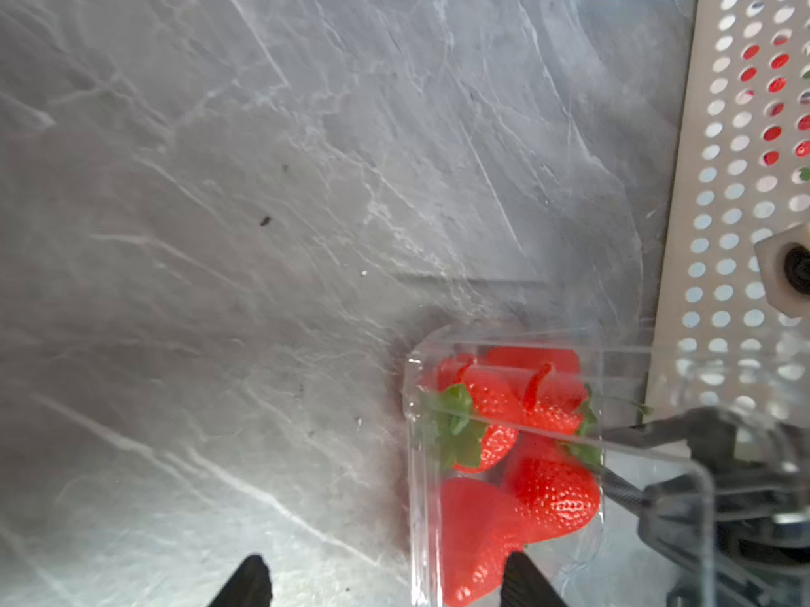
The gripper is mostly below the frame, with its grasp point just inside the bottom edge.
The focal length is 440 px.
The lateral shift required before the jaws line up with the white perforated basket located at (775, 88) is 0.22 metres to the right.
In the gripper's frame, the white perforated basket sits relative to its pointing line, up or down, at 0.09 metres up.
In the pointing direction, the distance still to close between the jaws and the white perforated basket is 0.23 metres.
